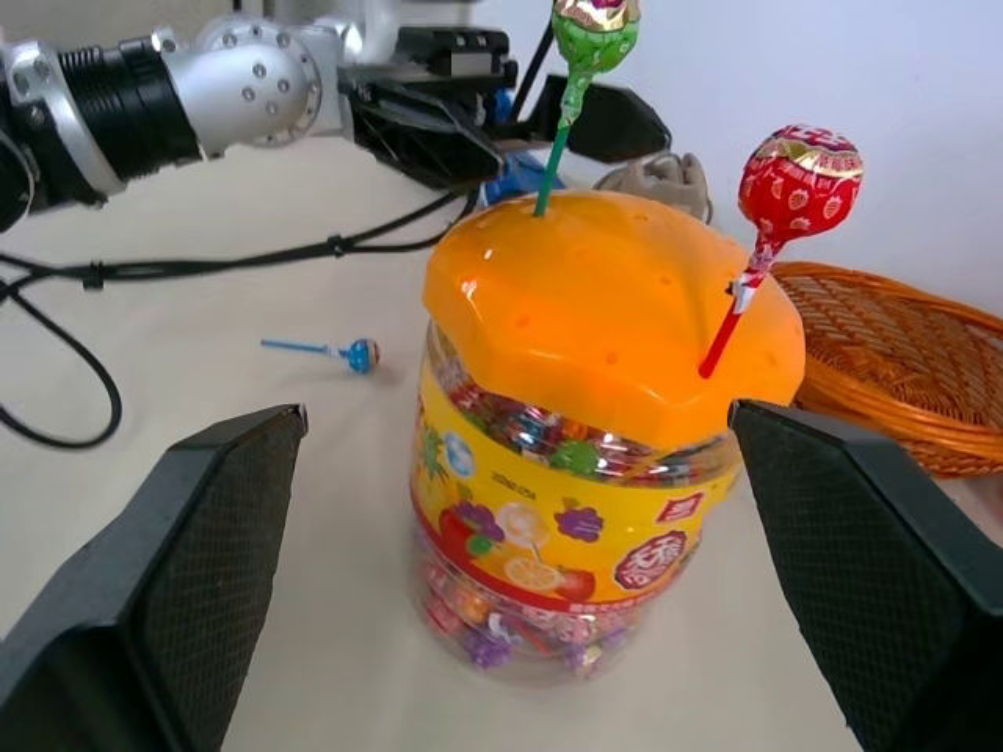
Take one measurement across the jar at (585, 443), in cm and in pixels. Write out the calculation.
Actual size: about 12.3 cm
Endpoints: (425, 343), (703, 517)
Apparent size = sqrt((703 - 425)^2 + (517 - 343)^2) = 328 px
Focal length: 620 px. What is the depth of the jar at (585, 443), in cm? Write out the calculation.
Depth = focal length * actual size / apparent size = 620 * 12.3 / 328 = 23.2 cm
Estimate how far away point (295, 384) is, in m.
0.428
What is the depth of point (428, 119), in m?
0.207
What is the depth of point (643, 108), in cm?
23.7
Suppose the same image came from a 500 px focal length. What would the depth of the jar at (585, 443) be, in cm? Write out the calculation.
Depth = focal length * actual size / apparent size = 500 * 12.3 / 328 = 18.8 cm
